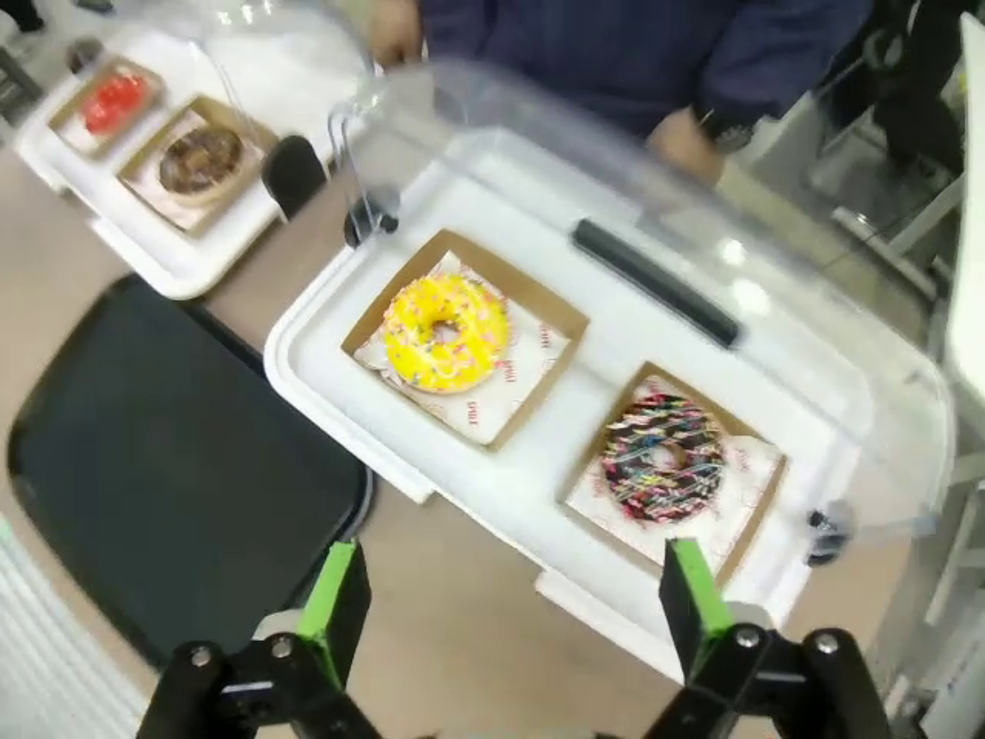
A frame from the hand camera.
The donut near (447, 327) measures 9.2 centimeters across.
The black tray appears at a camera distance of 40.0 centimeters.
The camera's distance to the donut near (447, 327) comes out to 42.3 centimeters.
The cardboard holder near (520, 288) sits 42.9 centimeters from the camera.
